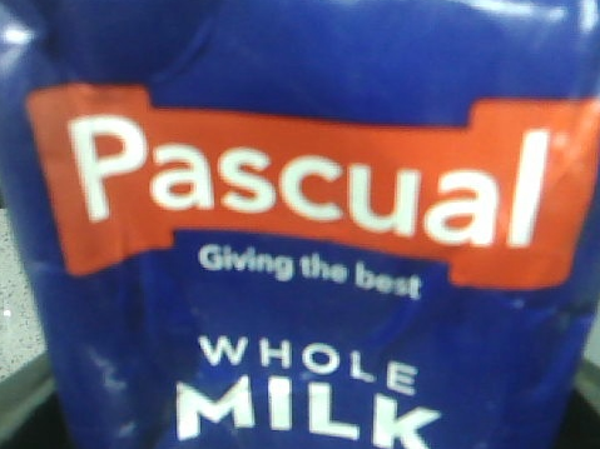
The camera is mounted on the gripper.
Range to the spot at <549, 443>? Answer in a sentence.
The distance between the lens and the spot at <549, 443> is 0.078 m.
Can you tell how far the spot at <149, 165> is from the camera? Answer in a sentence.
Along the camera's viewing axis, the spot at <149, 165> is 0.060 m out.
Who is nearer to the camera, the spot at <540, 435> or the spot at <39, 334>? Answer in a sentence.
Looking at the spot at <540, 435> and the spot at <39, 334>, what sits nearer the lens is the spot at <540, 435>.
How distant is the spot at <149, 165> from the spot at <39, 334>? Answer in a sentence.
The spot at <39, 334> and the spot at <149, 165> sit about 0.250 m from each other.
